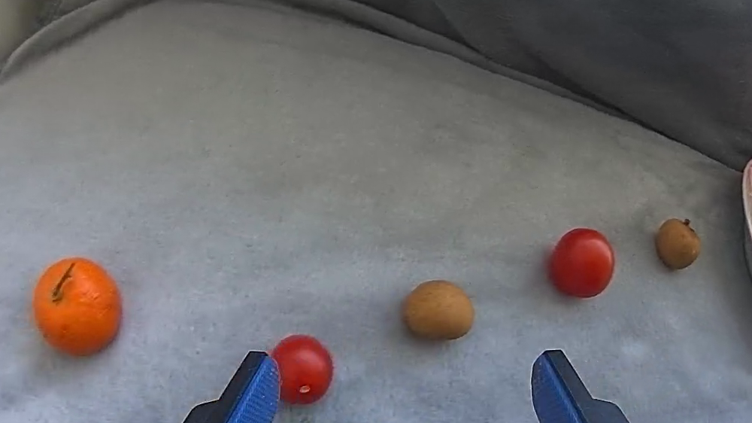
Q: narrower than 0.048 m, the brown fruit at (439, 309)?
A: yes
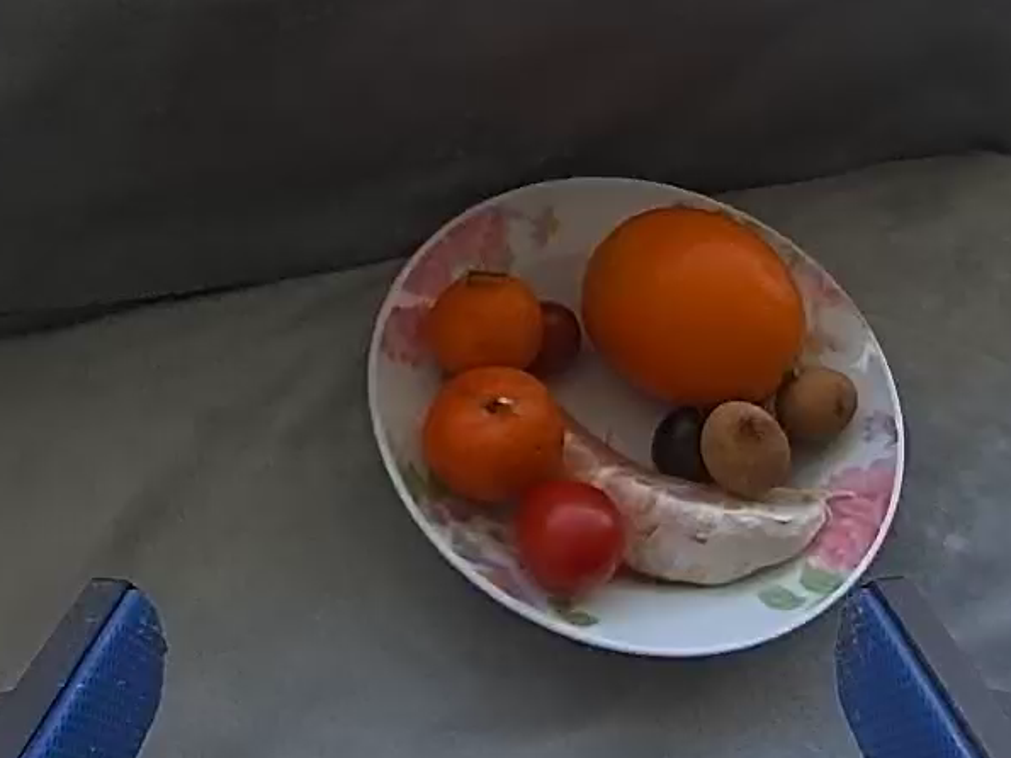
Q: narrower than 0.064 m, the smooth red tomato at (571, 536)?
A: yes
